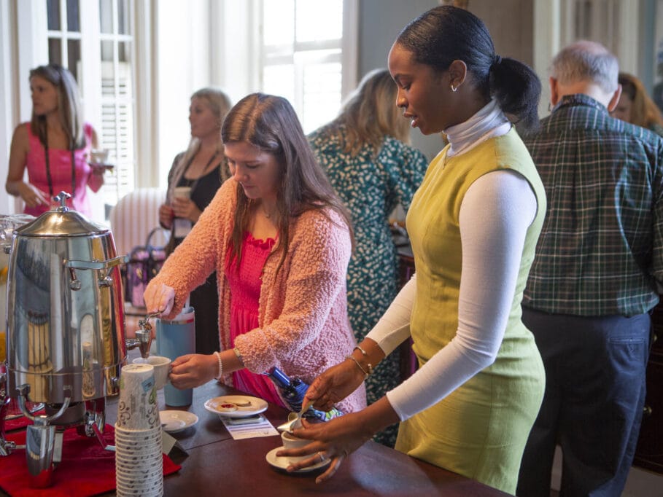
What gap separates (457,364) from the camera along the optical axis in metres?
1.27

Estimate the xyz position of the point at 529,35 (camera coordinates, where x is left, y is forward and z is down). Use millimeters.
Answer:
(-806, 3230, -870)

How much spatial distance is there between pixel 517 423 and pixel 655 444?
1400 millimetres

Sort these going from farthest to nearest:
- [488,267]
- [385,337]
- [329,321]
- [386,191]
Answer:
[386,191]
[329,321]
[385,337]
[488,267]

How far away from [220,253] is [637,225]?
121 cm

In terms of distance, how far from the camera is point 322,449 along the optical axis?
4.11ft

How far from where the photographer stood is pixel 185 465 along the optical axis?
1325 millimetres

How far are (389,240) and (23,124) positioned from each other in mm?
2256

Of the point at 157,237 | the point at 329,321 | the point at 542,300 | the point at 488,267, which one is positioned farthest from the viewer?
the point at 157,237

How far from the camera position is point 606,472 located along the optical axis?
2.44 m

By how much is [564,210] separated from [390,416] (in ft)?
4.22

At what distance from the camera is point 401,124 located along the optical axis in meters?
3.11

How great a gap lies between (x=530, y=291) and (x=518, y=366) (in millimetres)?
1008

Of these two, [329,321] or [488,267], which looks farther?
[329,321]

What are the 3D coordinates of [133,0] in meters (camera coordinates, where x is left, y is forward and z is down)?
(1.36, 5.39, -1.70)

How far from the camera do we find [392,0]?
13.3ft

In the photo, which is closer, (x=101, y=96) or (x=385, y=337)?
(x=385, y=337)

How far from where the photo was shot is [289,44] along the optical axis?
5158mm

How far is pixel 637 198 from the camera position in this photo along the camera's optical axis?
2.28 meters

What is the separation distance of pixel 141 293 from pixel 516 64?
3714mm

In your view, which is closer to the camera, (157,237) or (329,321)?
(329,321)

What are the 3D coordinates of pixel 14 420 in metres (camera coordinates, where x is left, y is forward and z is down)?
(0.61, 1.52, 0.33)

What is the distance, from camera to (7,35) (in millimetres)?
4768
